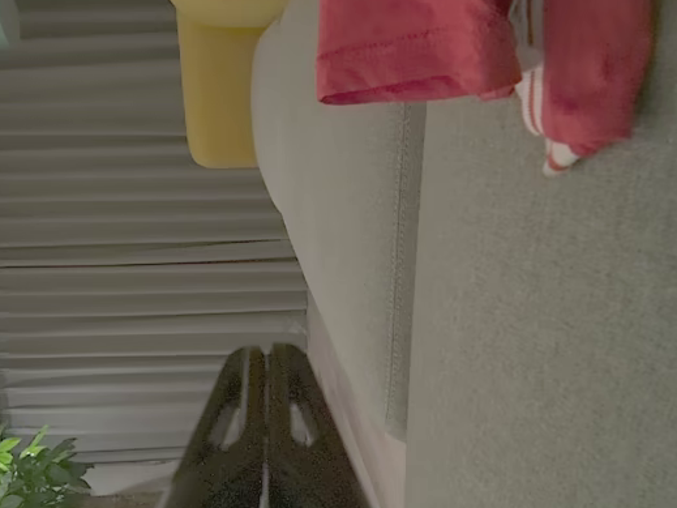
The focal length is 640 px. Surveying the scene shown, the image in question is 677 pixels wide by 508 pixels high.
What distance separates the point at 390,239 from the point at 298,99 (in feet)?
1.694

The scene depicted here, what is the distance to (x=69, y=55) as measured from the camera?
3390mm

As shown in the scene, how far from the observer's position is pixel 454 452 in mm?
312

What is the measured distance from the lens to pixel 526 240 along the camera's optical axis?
0.243 metres

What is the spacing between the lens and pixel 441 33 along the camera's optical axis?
247mm

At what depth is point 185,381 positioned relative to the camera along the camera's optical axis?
156.47 inches

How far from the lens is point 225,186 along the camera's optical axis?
370.0 centimetres

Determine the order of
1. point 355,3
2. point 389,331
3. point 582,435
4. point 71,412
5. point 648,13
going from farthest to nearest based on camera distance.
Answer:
1. point 71,412
2. point 389,331
3. point 355,3
4. point 582,435
5. point 648,13

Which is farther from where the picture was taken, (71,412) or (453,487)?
(71,412)

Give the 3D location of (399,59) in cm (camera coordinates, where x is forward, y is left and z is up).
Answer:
(25.9, -2.3, 7.4)

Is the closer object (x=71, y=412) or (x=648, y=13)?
(x=648, y=13)

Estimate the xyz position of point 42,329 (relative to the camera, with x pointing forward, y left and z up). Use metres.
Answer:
(3.749, 1.817, -0.459)

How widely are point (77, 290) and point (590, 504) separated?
3891mm

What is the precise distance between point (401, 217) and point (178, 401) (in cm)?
369.1

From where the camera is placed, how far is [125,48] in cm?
342.6

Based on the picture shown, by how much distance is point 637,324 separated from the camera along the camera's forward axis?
0.595 ft

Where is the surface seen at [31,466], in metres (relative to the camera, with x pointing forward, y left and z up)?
(3.182, 1.631, -1.131)

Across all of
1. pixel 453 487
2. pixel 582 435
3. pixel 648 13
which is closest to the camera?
pixel 648 13

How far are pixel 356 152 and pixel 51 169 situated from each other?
3305 millimetres

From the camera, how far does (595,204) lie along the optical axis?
202mm

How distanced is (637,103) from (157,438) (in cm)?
425.1

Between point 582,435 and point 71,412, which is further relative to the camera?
point 71,412

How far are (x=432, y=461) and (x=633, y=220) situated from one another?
0.679ft
